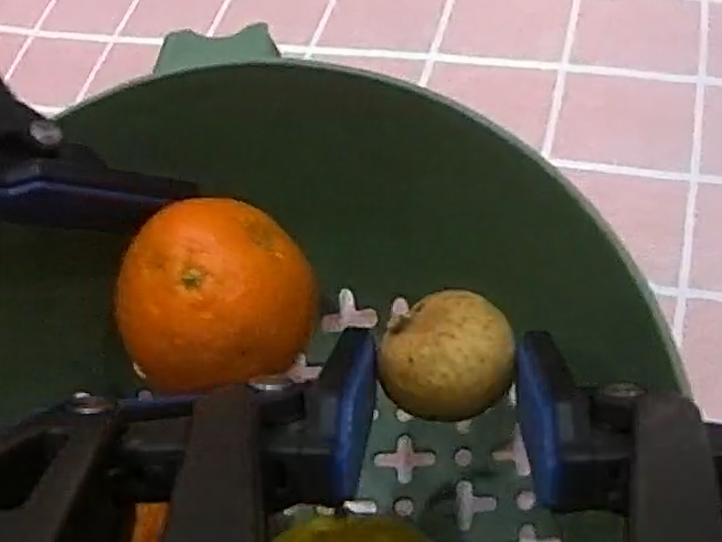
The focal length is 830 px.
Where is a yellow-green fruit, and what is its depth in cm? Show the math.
Pixel: (450, 350)
Endpoints: (446, 290), (446, 421)
Apparent size = 421 - 290 = 131 px
True size ≈ 2.3 cm
Depth = focal length × true size / apparent size = 830 × 2.3 / 131 = 14.6 cm
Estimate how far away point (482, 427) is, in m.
0.20
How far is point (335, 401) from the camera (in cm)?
10.5
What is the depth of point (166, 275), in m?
0.15
